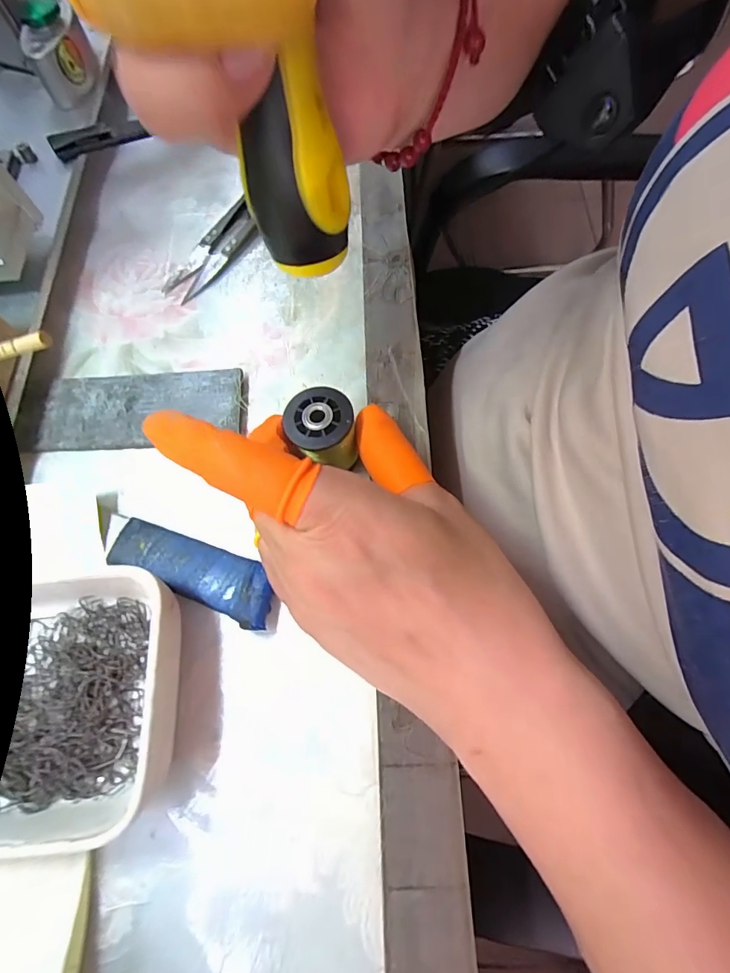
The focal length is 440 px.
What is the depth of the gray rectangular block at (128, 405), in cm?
20.6
